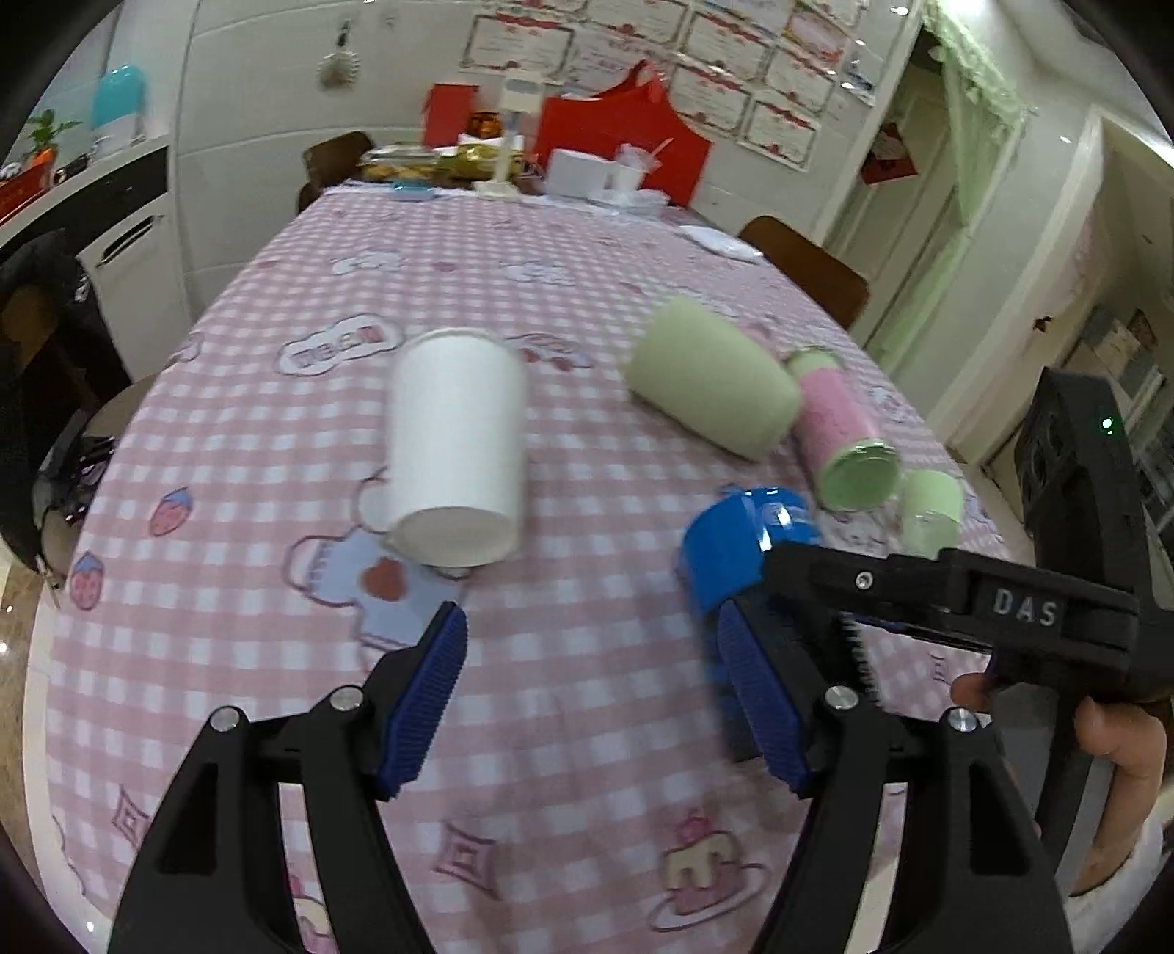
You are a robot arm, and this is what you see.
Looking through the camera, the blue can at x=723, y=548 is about 6.8 in away.
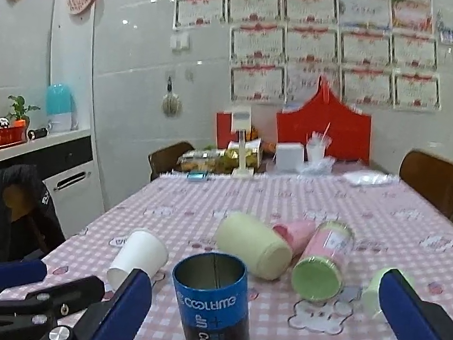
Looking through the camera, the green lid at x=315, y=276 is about 14.3 in away.
